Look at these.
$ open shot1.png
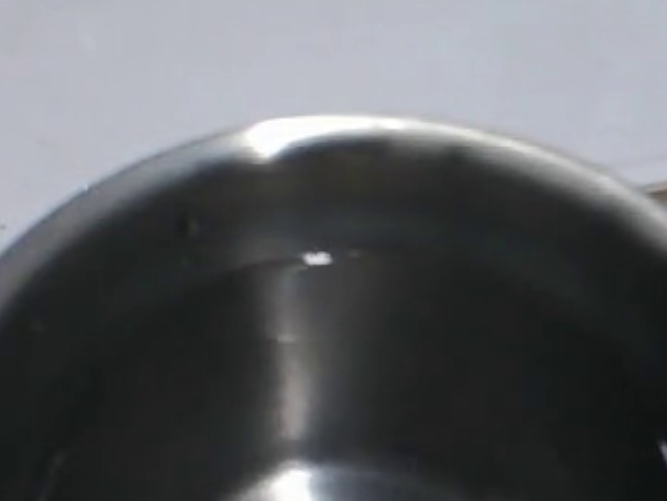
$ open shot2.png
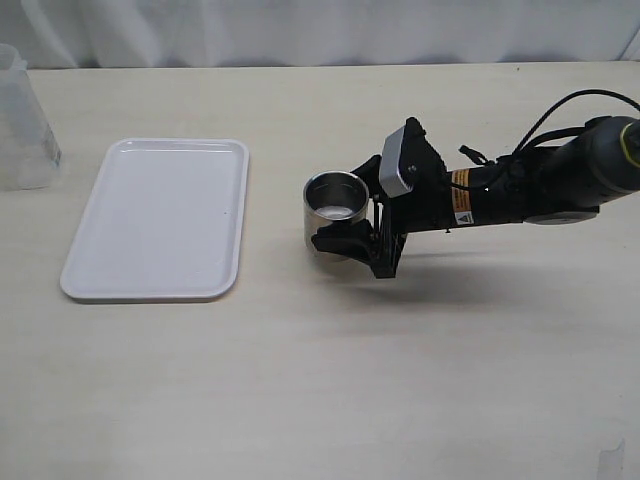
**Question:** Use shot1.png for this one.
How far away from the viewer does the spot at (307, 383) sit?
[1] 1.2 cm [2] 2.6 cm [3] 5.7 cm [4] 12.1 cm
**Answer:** [4] 12.1 cm

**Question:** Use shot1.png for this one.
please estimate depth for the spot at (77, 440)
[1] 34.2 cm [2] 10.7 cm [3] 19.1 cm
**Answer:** [2] 10.7 cm

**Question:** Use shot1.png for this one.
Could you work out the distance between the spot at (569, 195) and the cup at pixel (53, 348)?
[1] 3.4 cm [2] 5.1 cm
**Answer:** [2] 5.1 cm

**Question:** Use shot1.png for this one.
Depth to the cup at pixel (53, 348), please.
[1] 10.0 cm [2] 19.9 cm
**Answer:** [1] 10.0 cm

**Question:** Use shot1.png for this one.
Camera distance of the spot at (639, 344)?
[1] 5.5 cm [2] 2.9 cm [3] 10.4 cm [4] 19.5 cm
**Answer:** [3] 10.4 cm

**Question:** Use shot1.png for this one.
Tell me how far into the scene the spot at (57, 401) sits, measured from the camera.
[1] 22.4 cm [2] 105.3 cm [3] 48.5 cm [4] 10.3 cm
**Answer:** [4] 10.3 cm

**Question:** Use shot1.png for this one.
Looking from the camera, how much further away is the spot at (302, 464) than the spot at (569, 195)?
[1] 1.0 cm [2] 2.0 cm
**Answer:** [2] 2.0 cm

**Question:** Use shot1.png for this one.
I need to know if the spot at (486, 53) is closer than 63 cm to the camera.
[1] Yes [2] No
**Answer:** [1] Yes

